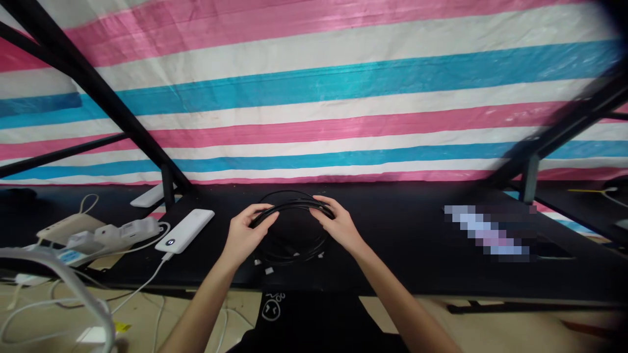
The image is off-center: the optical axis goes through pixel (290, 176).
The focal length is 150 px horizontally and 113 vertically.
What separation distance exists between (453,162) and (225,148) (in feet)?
2.468

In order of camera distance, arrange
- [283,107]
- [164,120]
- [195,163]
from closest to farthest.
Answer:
[283,107] < [164,120] < [195,163]

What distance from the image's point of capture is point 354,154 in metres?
0.484

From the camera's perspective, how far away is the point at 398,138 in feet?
1.411

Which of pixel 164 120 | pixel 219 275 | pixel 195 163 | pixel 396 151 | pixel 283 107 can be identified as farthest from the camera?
pixel 195 163

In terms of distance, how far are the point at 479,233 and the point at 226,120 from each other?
76.7 centimetres

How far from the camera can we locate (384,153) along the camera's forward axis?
47.7 cm

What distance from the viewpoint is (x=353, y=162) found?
0.513 metres

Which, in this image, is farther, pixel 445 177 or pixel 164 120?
pixel 445 177

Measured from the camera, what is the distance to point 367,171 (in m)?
0.538

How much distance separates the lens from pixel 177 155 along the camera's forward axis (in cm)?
51.2

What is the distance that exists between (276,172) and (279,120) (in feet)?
0.819

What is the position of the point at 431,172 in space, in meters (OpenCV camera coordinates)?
(0.505, -0.018, 0.551)

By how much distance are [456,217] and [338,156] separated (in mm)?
393

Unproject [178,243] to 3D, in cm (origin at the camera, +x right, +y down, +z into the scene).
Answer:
(-27.3, 21.6, 37.5)

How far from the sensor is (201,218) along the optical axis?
1.440ft

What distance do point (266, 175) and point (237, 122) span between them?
0.864 feet

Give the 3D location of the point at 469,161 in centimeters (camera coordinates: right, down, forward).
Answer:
(59.4, -6.3, 51.0)

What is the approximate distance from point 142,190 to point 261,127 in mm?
657

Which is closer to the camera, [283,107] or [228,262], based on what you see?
[228,262]

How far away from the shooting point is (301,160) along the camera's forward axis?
493mm

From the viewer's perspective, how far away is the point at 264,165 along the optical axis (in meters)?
0.513

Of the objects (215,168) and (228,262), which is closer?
(228,262)
